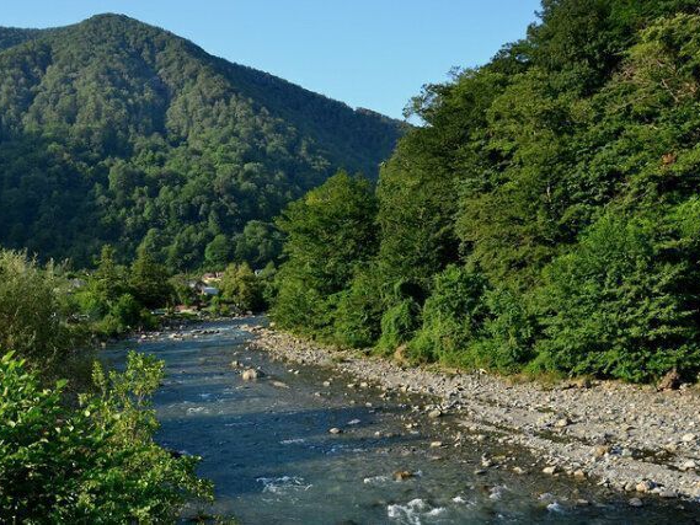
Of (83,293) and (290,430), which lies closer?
(290,430)

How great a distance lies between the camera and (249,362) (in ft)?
121

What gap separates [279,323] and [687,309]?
32154 mm

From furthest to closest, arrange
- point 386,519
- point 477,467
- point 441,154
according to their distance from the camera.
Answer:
1. point 441,154
2. point 477,467
3. point 386,519

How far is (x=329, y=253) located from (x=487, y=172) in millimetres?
15578

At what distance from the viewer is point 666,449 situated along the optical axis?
16.0 m

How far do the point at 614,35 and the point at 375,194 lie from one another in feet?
63.6

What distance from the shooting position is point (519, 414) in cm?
2079

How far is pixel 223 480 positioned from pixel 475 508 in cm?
700

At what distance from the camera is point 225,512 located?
13932 mm

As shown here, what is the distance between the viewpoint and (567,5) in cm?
3133

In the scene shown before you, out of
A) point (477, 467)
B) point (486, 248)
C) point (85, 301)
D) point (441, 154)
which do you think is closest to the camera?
point (477, 467)

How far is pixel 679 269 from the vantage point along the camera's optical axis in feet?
70.3

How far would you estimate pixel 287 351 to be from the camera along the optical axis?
40.4 metres

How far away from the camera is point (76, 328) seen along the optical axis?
691 inches

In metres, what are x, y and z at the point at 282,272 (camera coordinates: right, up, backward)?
(-6.03, -0.88, -50.52)

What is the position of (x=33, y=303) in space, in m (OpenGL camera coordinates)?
(-8.92, -1.15, -15.58)

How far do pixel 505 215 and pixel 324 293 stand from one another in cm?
1890

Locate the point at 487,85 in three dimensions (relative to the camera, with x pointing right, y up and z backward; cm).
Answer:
(788, 1018, -3352)

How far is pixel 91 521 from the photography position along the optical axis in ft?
16.3

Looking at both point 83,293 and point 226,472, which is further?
point 83,293

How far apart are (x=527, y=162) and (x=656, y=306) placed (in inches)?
354
